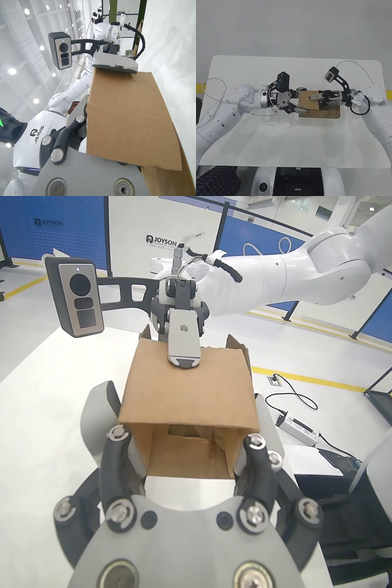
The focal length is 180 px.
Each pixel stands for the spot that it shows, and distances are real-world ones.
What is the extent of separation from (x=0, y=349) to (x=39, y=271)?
204.9 centimetres

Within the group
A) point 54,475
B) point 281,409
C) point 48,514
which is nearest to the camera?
point 48,514

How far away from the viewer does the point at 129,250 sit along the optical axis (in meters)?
2.316

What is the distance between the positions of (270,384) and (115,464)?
1.764 meters

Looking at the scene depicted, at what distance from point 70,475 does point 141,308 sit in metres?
0.258

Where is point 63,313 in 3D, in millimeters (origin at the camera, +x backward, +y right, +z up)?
(-154, -122, 72)

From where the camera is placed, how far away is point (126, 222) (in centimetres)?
210.2

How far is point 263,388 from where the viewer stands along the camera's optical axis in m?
1.614

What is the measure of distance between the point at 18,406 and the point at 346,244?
611mm

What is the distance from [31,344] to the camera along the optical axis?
1273 millimetres

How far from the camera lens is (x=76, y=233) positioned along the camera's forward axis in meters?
2.131

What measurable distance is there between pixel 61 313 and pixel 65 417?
0.731 ft

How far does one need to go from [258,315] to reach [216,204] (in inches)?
60.85

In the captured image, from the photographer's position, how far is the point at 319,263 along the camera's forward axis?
0.280 m

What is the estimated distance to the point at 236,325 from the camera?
2505 millimetres

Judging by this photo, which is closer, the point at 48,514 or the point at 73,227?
the point at 48,514

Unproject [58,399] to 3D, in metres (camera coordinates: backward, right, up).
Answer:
(-0.326, -0.267, -0.015)

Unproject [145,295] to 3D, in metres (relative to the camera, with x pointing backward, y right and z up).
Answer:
(-0.215, -0.062, 0.118)

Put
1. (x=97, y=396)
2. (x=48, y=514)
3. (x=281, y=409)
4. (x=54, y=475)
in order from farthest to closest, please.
(x=281, y=409)
(x=54, y=475)
(x=48, y=514)
(x=97, y=396)

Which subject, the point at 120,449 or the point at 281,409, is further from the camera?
the point at 281,409

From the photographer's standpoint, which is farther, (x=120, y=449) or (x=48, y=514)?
(x=48, y=514)

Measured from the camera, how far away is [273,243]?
229.6cm

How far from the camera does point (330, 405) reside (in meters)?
1.635
